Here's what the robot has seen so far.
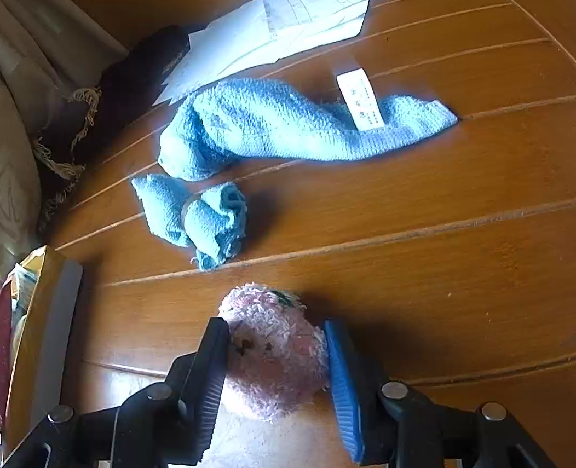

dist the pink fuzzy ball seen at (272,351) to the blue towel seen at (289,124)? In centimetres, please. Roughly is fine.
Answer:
about 12 cm
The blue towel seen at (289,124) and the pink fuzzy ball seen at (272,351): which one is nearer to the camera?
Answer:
the pink fuzzy ball
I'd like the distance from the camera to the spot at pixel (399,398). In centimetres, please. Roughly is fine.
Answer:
about 7 cm
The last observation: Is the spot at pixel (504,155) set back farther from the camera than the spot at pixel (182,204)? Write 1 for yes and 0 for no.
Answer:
0
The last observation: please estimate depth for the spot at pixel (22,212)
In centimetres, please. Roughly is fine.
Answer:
about 35 cm
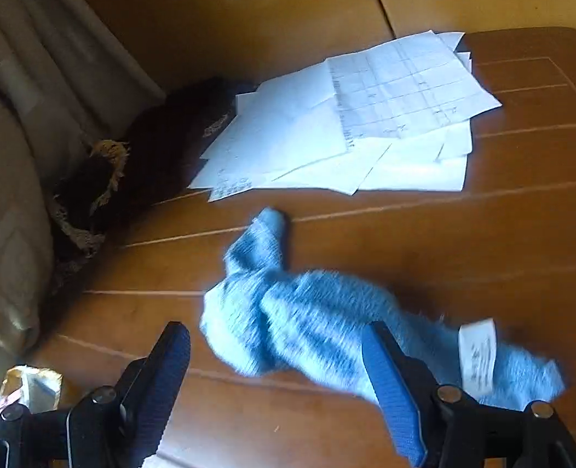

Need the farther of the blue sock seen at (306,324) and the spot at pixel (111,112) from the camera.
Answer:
the spot at pixel (111,112)
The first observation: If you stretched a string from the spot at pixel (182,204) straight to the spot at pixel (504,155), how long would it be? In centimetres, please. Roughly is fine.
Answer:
about 18 cm
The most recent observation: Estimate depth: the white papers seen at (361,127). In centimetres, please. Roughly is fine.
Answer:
about 29 cm
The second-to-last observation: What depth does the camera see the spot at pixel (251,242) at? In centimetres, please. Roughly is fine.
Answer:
about 19 cm
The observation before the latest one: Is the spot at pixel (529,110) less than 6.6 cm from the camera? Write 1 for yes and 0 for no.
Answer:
0
